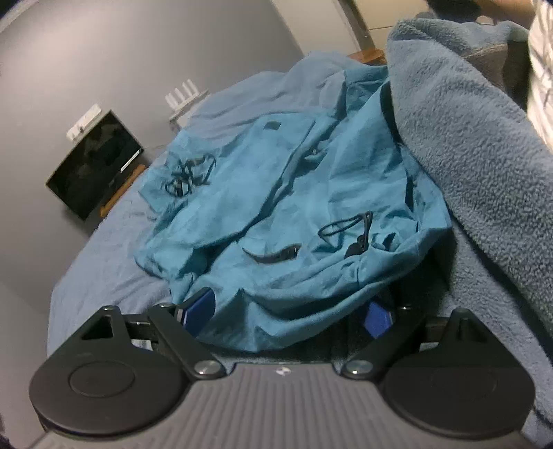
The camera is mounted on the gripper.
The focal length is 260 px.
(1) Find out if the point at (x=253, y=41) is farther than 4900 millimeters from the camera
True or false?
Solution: false
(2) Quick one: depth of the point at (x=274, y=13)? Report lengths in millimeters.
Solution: 2192 millimeters.
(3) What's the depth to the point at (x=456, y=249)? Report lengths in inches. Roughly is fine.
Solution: Estimated at 6 inches.
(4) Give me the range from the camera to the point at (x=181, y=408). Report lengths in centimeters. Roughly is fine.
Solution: The camera is 4 centimeters from the point at (x=181, y=408).
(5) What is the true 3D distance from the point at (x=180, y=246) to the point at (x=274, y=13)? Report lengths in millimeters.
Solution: It's about 3017 millimeters.
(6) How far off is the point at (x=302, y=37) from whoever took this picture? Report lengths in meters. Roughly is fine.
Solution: The depth is 2.30 meters.
